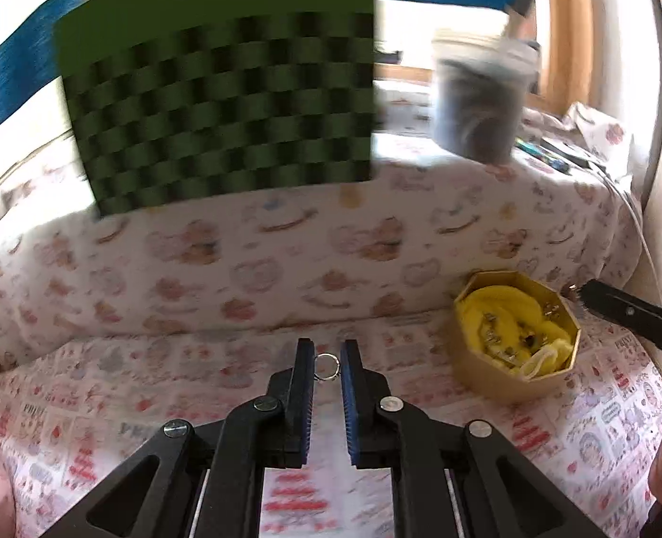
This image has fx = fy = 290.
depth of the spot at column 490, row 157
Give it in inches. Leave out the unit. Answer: 7.6
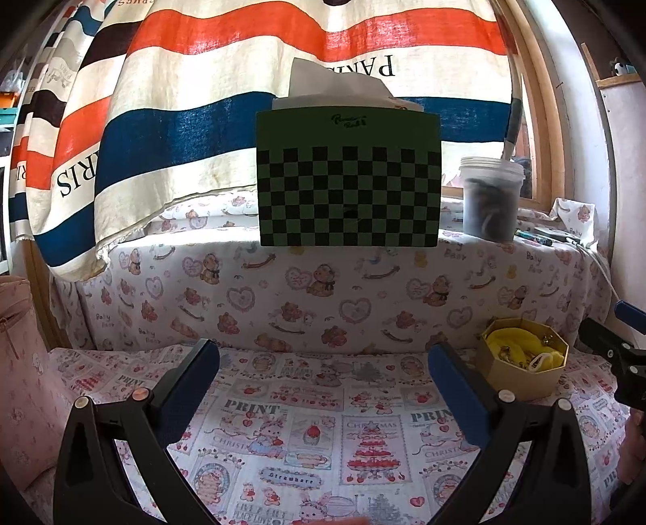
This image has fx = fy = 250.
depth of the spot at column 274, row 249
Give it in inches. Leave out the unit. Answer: 10.0
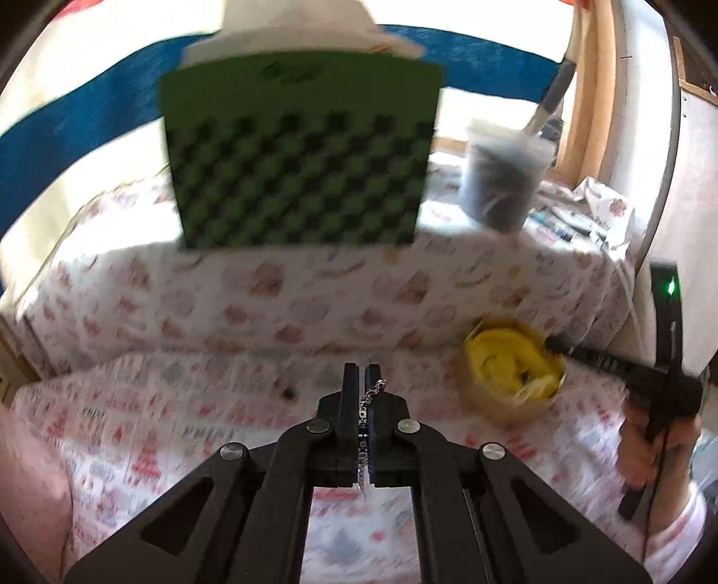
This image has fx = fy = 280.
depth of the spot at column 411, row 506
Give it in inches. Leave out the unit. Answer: 6.7
